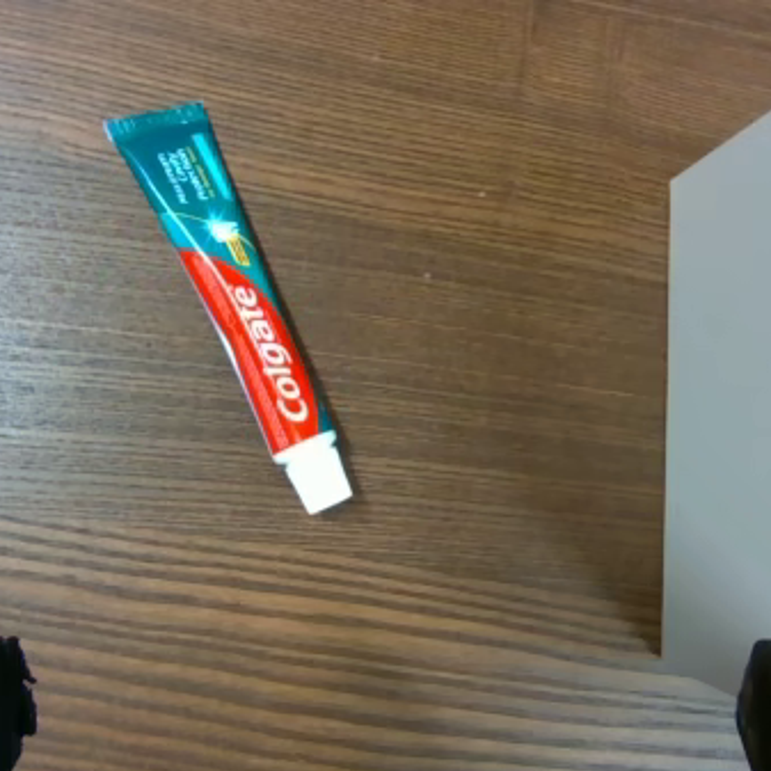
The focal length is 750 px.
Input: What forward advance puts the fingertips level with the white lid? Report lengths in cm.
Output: Around 13.5 cm.
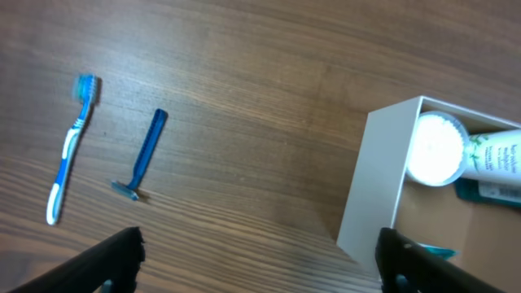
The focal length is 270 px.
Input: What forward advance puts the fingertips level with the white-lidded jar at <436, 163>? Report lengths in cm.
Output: Around 17.3 cm.
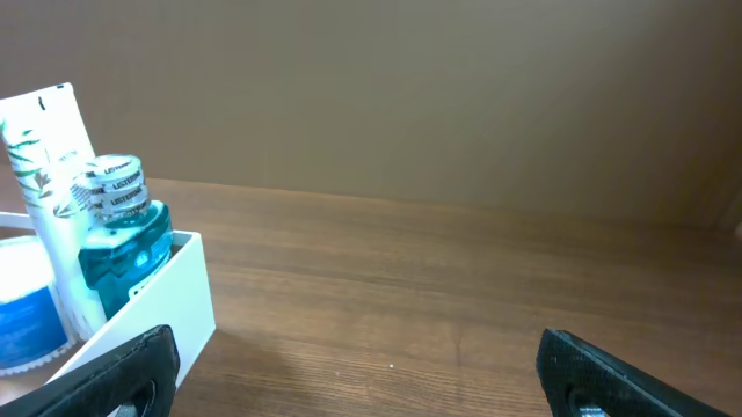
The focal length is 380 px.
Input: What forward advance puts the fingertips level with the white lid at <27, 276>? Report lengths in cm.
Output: Around 15.6 cm.
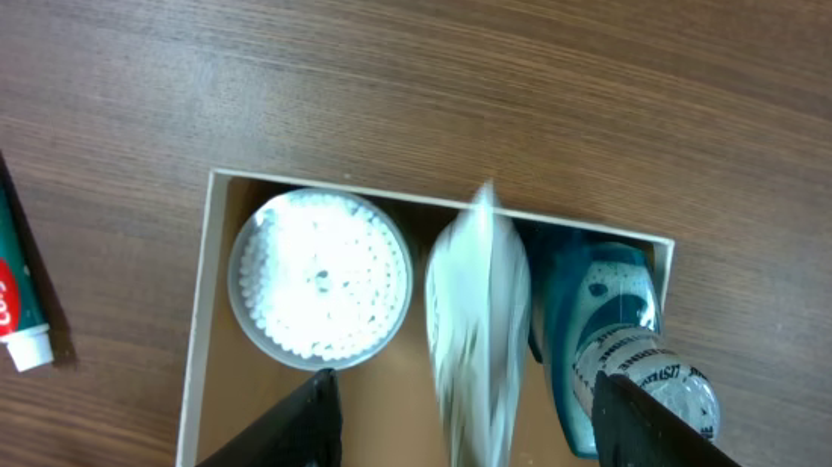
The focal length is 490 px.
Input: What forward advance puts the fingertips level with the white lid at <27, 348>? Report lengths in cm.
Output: Around 14.7 cm.
